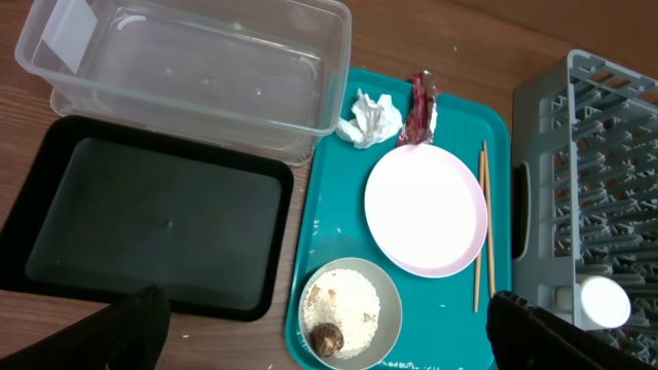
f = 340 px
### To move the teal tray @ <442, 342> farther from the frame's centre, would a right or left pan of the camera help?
left

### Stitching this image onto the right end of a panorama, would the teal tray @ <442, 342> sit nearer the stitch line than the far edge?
no

